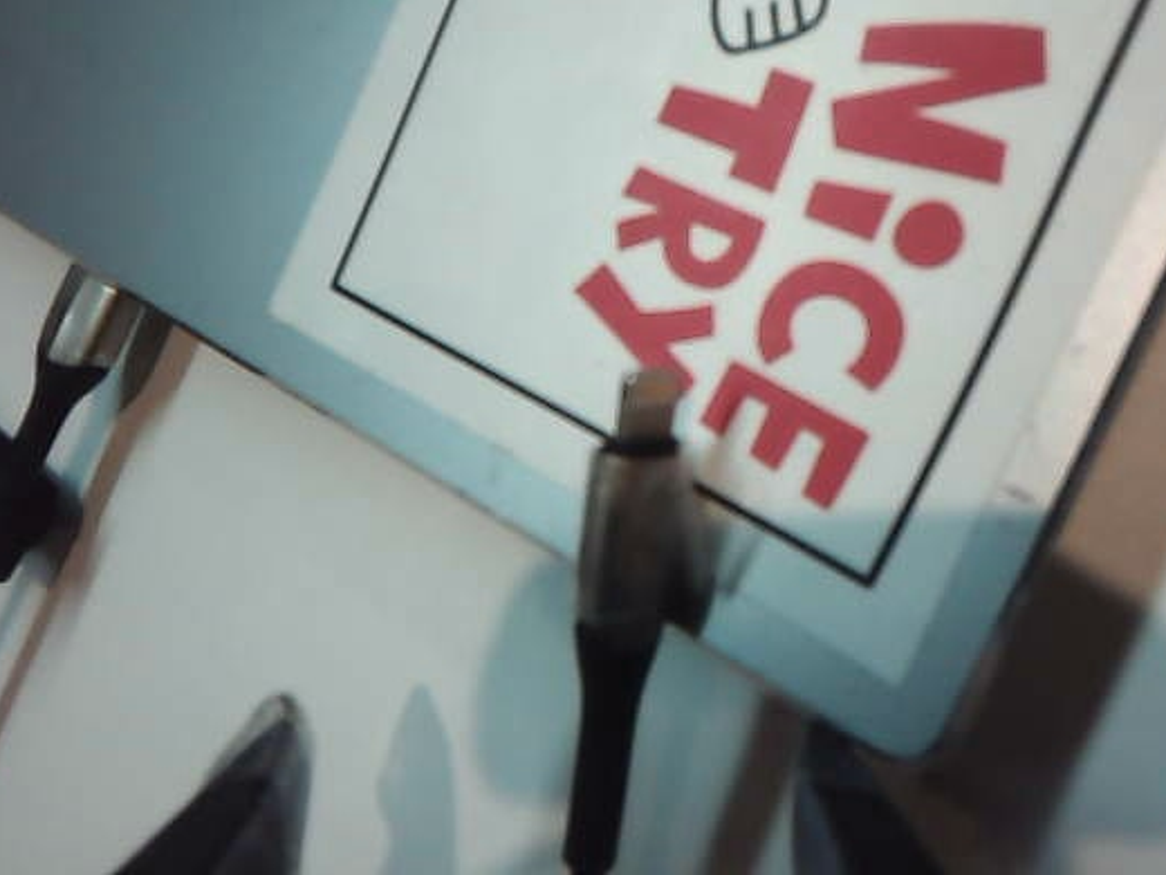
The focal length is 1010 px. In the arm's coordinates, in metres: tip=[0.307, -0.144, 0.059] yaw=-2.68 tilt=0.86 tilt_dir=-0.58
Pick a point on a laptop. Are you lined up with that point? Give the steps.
Laptop: at (469, 106)
Where the gripper would land if it went straight down: (588, 735)
Offset right in the image ≈ -0.018 m
Offset up in the image ≈ 0.071 m
Image right, in the arm's axes = (cos(yaw), sin(yaw)) = (cos(-2.68), sin(-2.68)) = (-0.895, -0.445)
Image up, in the arm's axes = (-sin(yaw), cos(yaw)) = (0.445, -0.895)
Move = offset right · image right + offset up · image up = -0.018 · (-0.895, -0.445) + 0.071 · (0.445, -0.895) = (0.048, -0.056) m
Target = tip + move = (0.307, -0.144) + (0.048, -0.056) = (0.355, -0.200) m
Distance to move = √(0.048² + (-0.056)²) = 0.074 m
Lined up (within 0.02 m)? 0.074 ≥ 0.02, so no
